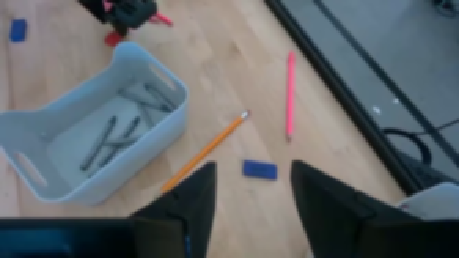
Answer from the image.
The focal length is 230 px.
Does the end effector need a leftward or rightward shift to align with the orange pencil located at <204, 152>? Left.
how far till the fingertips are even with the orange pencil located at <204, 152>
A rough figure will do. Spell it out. Twenty-one centimetres.
